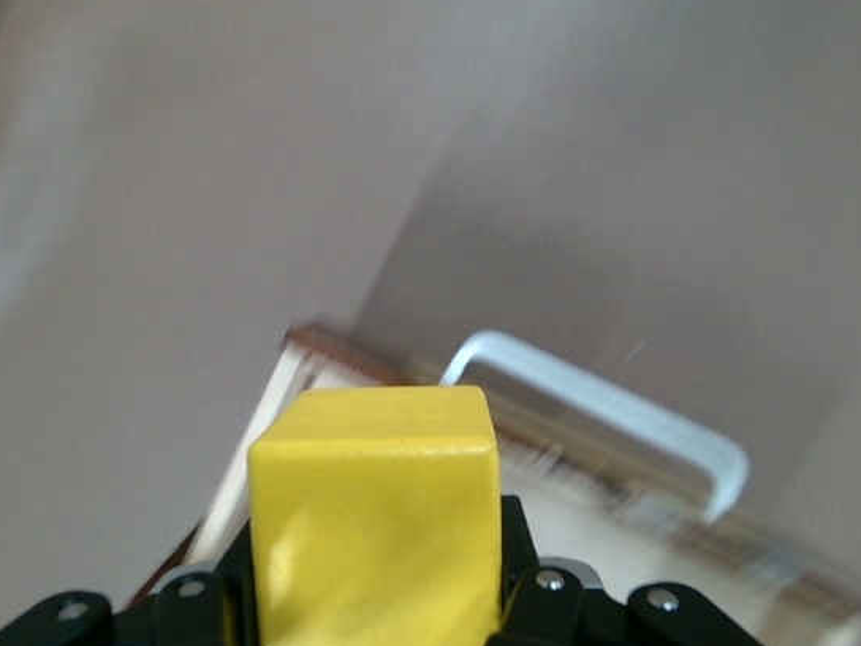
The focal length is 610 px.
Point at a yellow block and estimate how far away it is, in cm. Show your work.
Position in the image: (374, 482)
Edge pixels: (254, 535), (499, 527)
Size in the image = √((499 − 254)² + (535 − 527)²) = 245 px
True size ≈ 5.0 cm
Depth = focal length × true size ÷ size in the image = 610 × 5.0 ÷ 245 = 12.4 cm
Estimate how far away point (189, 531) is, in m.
0.501
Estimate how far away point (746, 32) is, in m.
0.435
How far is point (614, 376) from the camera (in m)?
0.469
